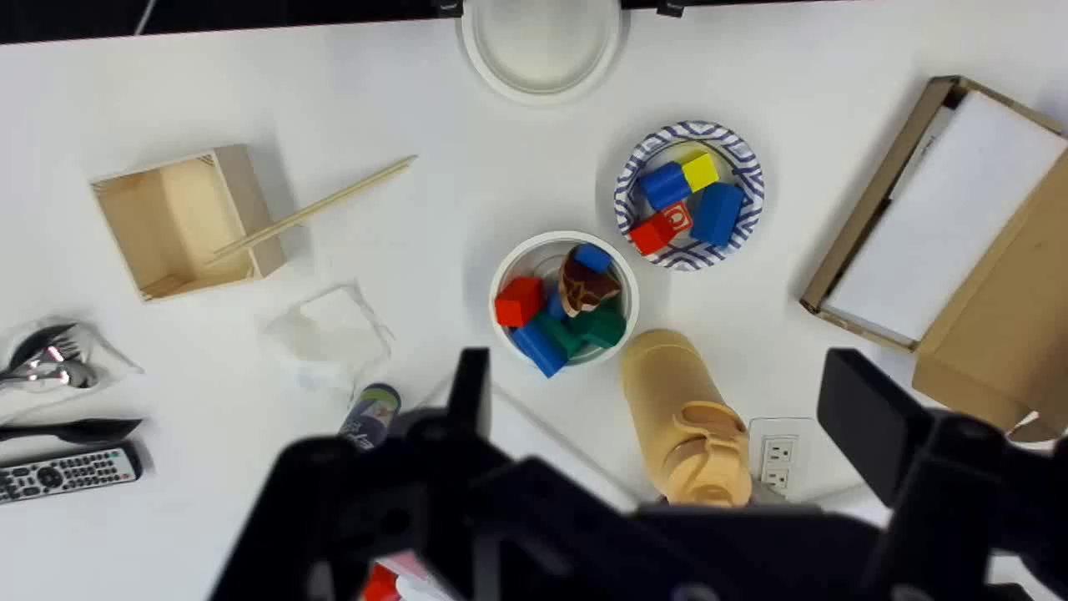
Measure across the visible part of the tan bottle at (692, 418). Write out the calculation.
Physical size ≈ 8.3 cm
Edge pixels: (638, 435), (729, 408)
Size in pixels = √((729 − 638)² + (435 − 408)²) = 95 px
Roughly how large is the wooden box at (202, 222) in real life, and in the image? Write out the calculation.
Physical size ≈ 14.7 cm
Edge pixels: (117, 244), (265, 206)
Size in pixels = √((265 − 117)² + (244 − 206)²) = 153 px
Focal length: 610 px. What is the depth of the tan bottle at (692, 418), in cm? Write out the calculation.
Depth = focal length × physical size ÷ size in pixels = 610 × 8.3 ÷ 95 = 53.3 cm
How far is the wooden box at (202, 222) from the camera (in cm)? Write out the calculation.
Depth = focal length × physical size ÷ size in pixels = 610 × 14.7 ÷ 153 = 58.6 cm
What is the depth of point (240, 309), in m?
0.680
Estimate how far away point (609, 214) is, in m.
0.645
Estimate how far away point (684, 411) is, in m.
0.529
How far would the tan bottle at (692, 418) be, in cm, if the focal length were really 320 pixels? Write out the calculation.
Depth = focal length × physical size ÷ size in pixels = 320 × 8.3 ÷ 95 = 28.0 cm
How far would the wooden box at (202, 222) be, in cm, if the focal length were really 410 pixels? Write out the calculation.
Depth = focal length × physical size ÷ size in pixels = 410 × 14.7 ÷ 153 = 39.4 cm
